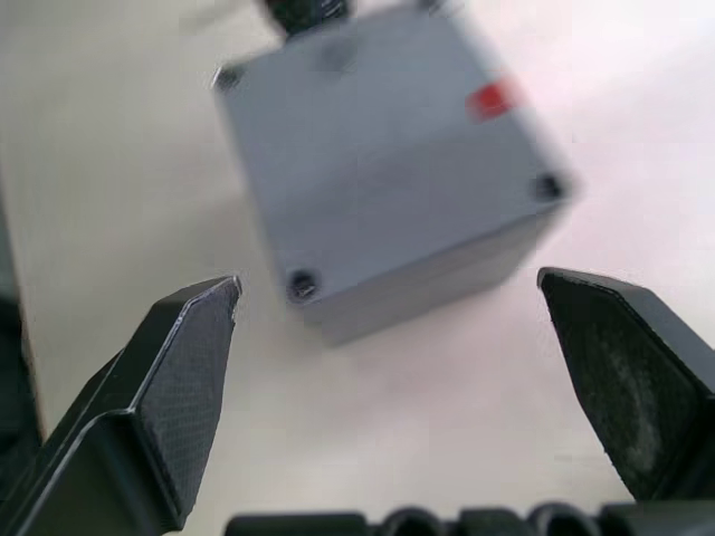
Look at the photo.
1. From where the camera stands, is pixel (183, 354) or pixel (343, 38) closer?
pixel (183, 354)
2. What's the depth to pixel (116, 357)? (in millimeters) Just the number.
67
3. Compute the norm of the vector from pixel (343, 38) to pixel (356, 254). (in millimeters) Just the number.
66
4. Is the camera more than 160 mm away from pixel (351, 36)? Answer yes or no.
no
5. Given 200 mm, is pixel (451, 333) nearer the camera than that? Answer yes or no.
yes
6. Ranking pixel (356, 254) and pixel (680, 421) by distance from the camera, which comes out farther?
pixel (356, 254)
